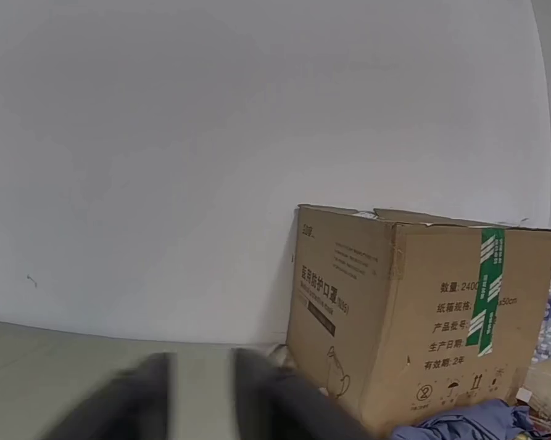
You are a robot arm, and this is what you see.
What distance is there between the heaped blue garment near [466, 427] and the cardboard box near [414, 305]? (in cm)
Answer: around 30.6 cm
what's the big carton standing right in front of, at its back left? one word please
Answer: wall
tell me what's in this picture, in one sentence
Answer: a big brown cardboard box with chinese printing and green tape stands by a plain pale wall, with some crumpled blue fabric at its base and blurry dark gripper fingers in the foreground.
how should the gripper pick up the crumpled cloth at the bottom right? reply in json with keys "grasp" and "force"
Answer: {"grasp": "pinch a raised fold from above", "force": "gentle"}
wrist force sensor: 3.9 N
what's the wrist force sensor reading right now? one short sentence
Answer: the wrist force sensor reads 3.9 N.
